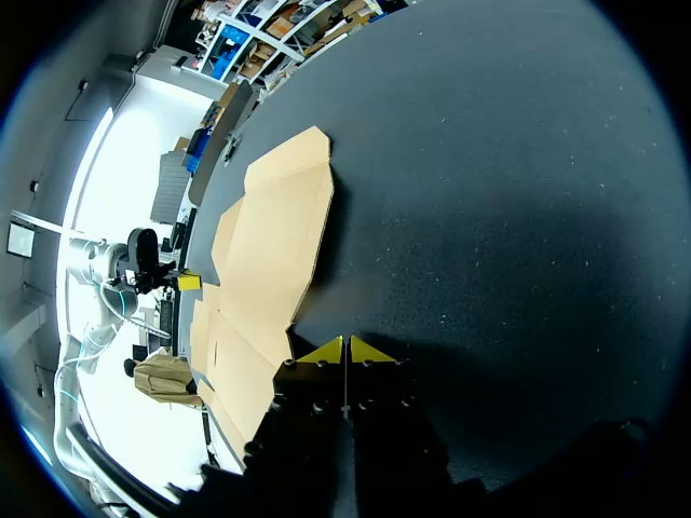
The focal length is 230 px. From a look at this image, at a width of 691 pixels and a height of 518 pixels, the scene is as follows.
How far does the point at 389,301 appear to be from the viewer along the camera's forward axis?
113 millimetres

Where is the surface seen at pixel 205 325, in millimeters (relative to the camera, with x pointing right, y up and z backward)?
(-243, -113, -322)

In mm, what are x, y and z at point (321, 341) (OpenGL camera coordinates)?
(-17, -53, -139)

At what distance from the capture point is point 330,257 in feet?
0.491

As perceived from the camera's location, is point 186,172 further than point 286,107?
Yes

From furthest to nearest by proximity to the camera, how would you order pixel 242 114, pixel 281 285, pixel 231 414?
pixel 242 114 → pixel 231 414 → pixel 281 285

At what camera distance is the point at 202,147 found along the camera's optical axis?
64.58 inches

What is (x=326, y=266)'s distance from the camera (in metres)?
0.151

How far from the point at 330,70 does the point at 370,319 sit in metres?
0.318

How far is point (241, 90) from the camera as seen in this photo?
5.147ft

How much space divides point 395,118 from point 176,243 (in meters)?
1.474

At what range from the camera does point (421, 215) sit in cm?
11.0

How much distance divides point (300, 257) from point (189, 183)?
280.8 centimetres

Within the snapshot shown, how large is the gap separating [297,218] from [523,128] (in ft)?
0.574

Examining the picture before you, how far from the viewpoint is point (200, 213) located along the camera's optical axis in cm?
64.5

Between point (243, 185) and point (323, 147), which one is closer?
point (323, 147)

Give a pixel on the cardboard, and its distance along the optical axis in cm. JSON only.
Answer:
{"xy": [271, 248], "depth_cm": 20.7}

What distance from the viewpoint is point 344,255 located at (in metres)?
0.141
